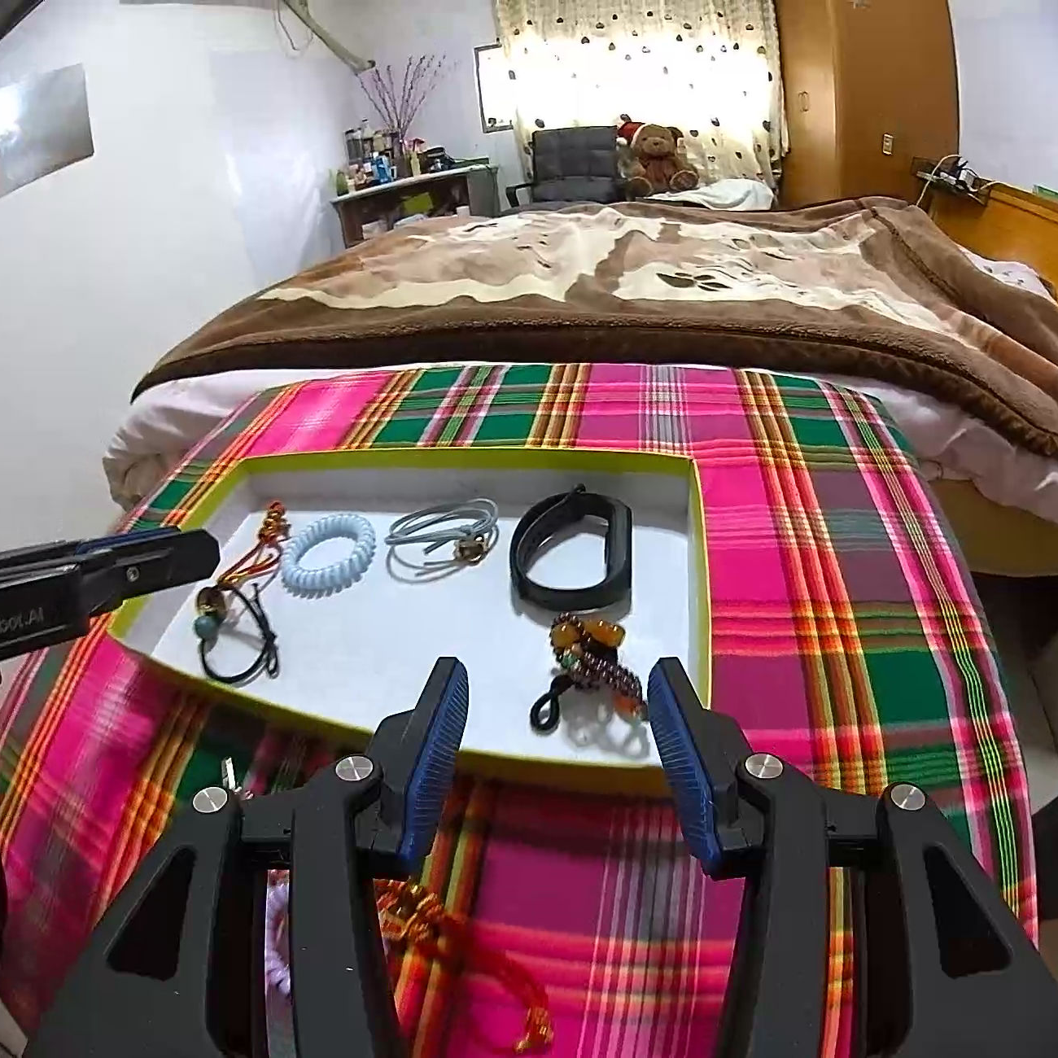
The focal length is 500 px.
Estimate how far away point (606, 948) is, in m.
0.116
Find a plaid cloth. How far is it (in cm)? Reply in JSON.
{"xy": [853, 652], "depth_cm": 17.9}
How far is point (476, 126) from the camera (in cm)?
188.1
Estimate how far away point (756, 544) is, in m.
0.229
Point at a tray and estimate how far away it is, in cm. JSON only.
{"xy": [360, 652], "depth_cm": 20.2}
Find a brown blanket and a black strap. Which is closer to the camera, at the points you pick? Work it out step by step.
Brown blanket: pixel (858, 284), depth ~ 80.2 cm
Black strap: pixel (550, 516), depth ~ 23.4 cm
Comparison: 23.4 < 80.2
Closer: black strap
